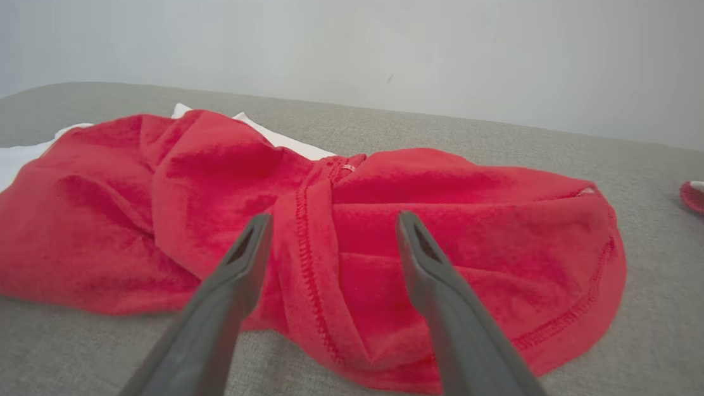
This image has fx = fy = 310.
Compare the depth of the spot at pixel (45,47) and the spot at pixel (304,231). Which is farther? The spot at pixel (45,47)
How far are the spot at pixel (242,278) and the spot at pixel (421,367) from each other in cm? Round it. 8 cm
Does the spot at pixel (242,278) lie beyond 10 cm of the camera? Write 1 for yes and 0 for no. 0
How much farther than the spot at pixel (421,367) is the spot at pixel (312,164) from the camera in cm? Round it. 7 cm
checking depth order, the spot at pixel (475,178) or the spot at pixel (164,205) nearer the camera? The spot at pixel (164,205)
